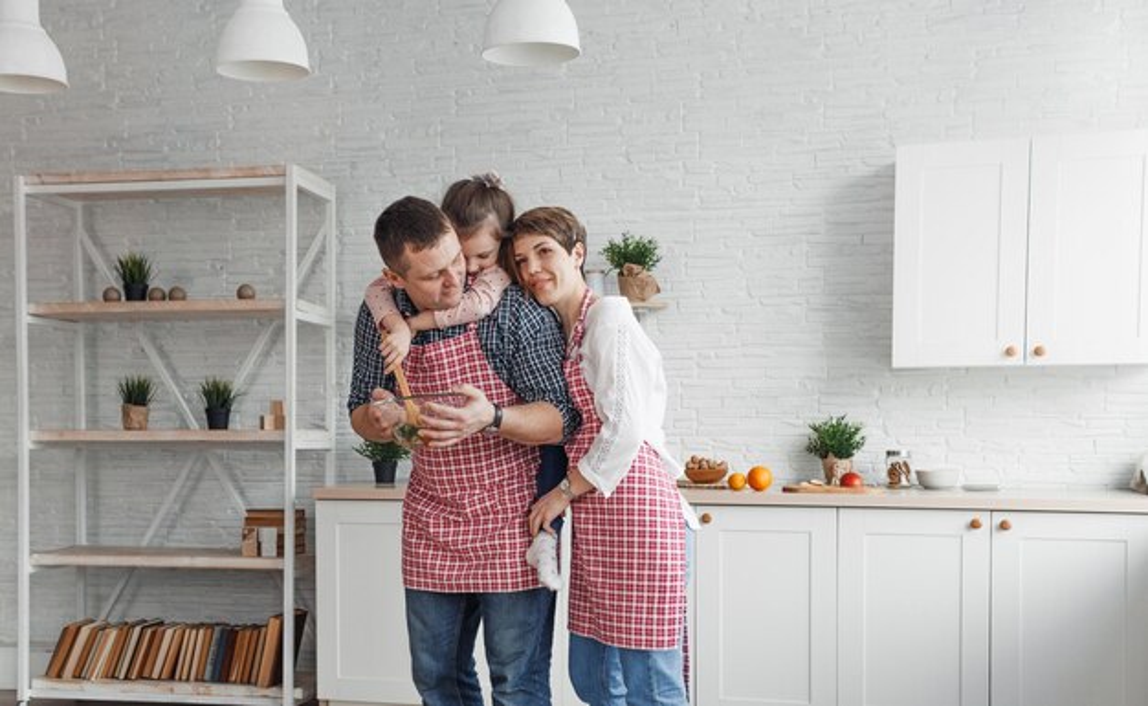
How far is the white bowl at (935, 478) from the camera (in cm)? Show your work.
Endpoints: (915, 478), (960, 478)
Physical size ≈ 17.7 cm
Apparent size = 960 - 915 = 45 px
Focal length ≈ 1180 px
Distance = focal length · physical size / apparent size = 1180 · 17.7 / 45 = 464.1 cm
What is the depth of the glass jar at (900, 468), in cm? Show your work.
Endpoints: (899, 448), (899, 487)
Physical size ≈ 15.6 cm
Apparent size = 487 - 448 = 39 px
Distance = focal length · physical size / apparent size = 1180 · 15.6 / 39 = 472.0 cm
